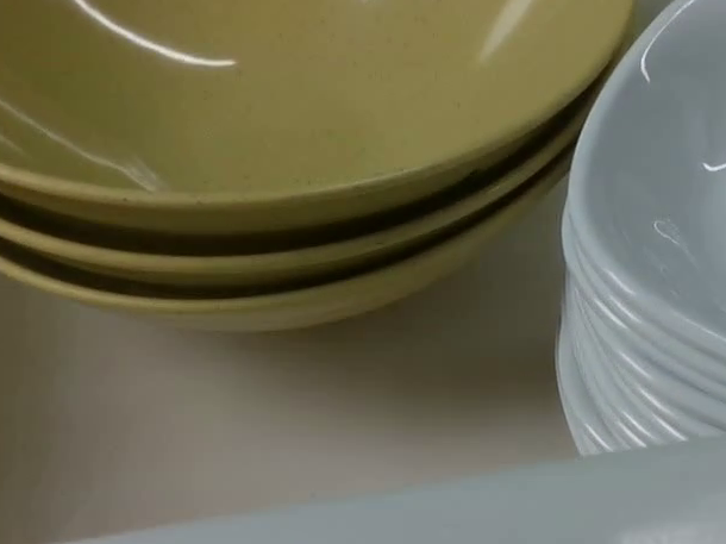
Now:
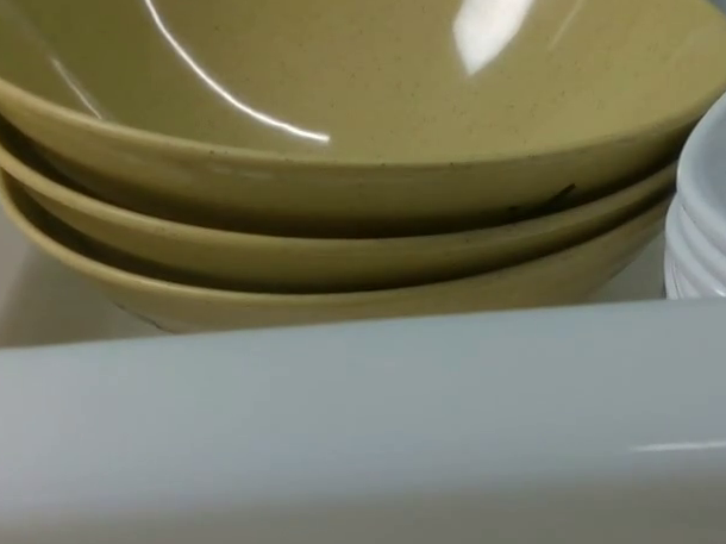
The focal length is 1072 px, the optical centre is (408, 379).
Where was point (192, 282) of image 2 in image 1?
[125, 289]
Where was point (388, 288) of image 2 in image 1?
[312, 281]
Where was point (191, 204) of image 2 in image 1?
[112, 230]
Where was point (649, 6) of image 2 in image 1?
out of view
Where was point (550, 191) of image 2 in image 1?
[454, 179]
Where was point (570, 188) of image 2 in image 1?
[474, 172]
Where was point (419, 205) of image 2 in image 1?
[331, 215]
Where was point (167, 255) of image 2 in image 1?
[97, 273]
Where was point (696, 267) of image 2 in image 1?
[590, 283]
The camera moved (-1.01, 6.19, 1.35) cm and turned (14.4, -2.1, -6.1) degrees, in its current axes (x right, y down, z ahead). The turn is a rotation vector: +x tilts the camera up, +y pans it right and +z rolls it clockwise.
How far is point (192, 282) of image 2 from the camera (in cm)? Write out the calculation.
Match in image 1: (125, 289)
Lens distortion: small
Without the rotation = (125, 289) rotated by (-14.4, 2.1, 6.1) degrees = (162, 532)
Disparity in y = 532 - 282 = 250 px
Pixels from centre = 532 - 379 = 153 px
Depth = (focal length · move down - pixels from centre · move ahead) / disparity = (1072 · 6.19 - 153 · 1.35) / 250 = (6635.68 - 206.55) / 250 = 6429.13 / 250 = 25.7 cm
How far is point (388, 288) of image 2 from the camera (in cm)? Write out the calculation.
Match in image 1: (312, 281)
Lens distortion: small
Without the rotation = (312, 281) rotated by (-14.4, 2.1, 6.1) degrees = (348, 544)
Disparity in y = 544 - 288 = 256 px
Pixels from centre = 544 - 379 = 165 px
Depth = (focal length · move down - pixels from centre · move ahead) / disparity = (1072 · 6.19 - 165 · 1.35) / 256 = (6635.68 - 222.75) / 256 = 6412.93 / 256 = 25.1 cm
